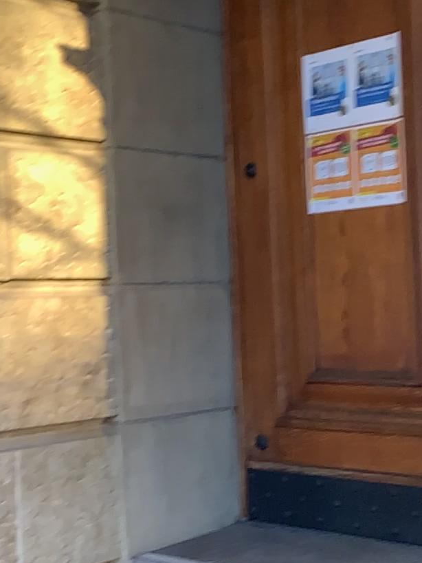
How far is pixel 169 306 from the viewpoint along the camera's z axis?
419cm

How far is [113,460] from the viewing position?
3.96 metres

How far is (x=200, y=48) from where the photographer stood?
4.39 metres

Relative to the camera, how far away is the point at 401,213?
3915 mm

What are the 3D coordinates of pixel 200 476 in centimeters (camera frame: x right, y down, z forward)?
(-4, 76, 429)

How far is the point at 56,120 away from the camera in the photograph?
152 inches

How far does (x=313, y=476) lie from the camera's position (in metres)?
4.19

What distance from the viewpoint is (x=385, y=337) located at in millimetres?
3972

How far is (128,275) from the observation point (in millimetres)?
4040

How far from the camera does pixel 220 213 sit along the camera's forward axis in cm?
444
